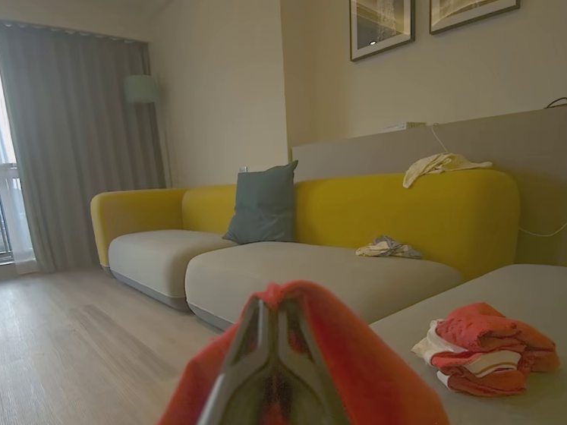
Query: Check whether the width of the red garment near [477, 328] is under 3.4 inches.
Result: no
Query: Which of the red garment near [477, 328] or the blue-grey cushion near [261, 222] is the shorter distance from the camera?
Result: the red garment
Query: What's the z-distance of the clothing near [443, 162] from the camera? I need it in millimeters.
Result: 1472 millimeters
